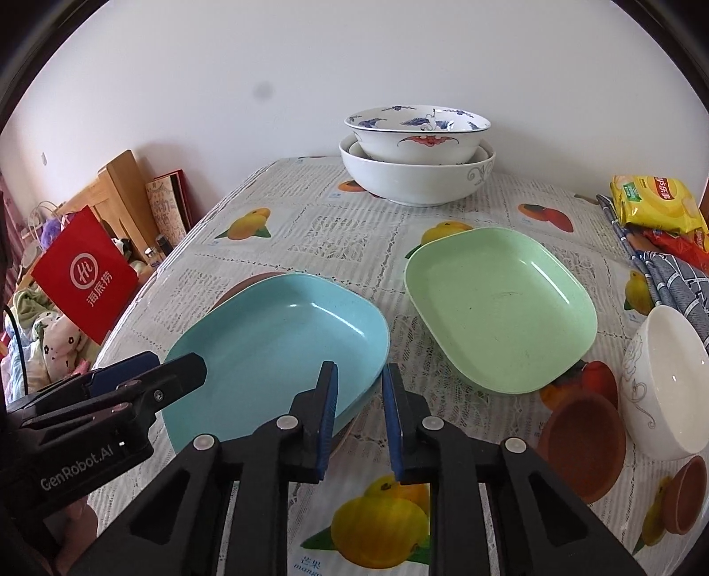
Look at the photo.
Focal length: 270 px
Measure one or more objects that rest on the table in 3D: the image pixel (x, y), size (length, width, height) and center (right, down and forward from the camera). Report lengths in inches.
1. green plate: [508, 316], [5.6, 5.3, 1.0], [4.8, 0.4, 7.5] in

